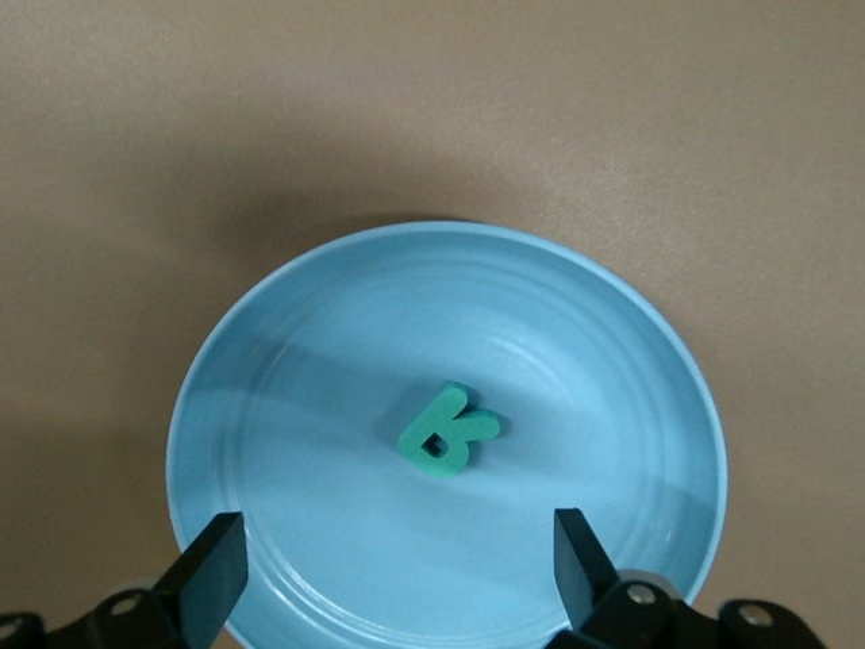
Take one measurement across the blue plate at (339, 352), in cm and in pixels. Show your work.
Physical size ≈ 18.8 cm
Edge pixels: (169, 435), (722, 435)
Apparent size = 722 − 169 = 553 px
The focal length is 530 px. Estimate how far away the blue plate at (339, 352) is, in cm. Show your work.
Distance = focal length × physical size / apparent size = 530 × 18.8 / 553 = 18.0 cm
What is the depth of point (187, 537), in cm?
19.1
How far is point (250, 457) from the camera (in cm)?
20.2
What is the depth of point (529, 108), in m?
0.177
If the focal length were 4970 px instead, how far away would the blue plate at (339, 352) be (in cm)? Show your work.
Distance = focal length × physical size / apparent size = 4970 × 18.8 / 553 = 169.0 cm
